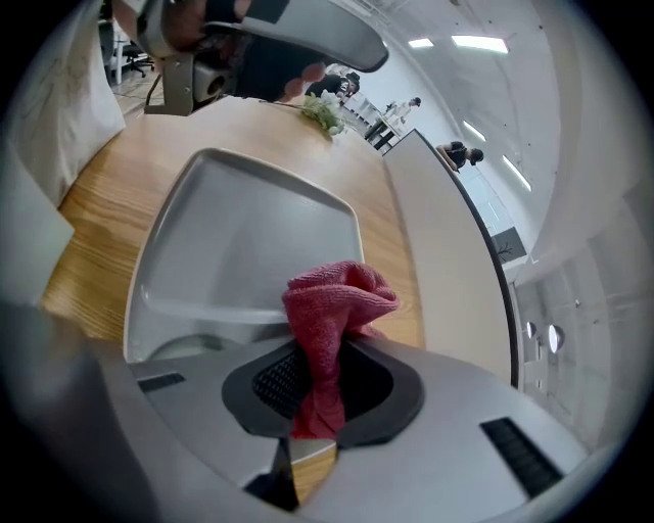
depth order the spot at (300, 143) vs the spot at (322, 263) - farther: the spot at (300, 143)
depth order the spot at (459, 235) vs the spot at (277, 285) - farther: the spot at (459, 235)
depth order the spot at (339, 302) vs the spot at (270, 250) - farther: the spot at (270, 250)
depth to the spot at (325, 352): 82 millimeters
